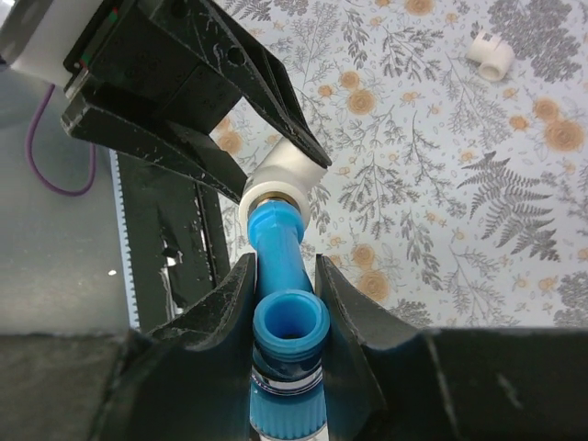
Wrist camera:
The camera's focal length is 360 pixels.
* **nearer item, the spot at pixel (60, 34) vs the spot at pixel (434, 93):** The spot at pixel (60, 34).
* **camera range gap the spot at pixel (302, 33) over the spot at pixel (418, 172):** 0.080 m.
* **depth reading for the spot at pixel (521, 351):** 0.033 m.
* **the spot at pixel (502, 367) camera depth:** 0.032 m.
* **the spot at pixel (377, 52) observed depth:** 0.531 m.
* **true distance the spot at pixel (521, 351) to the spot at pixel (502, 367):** 0.003 m.
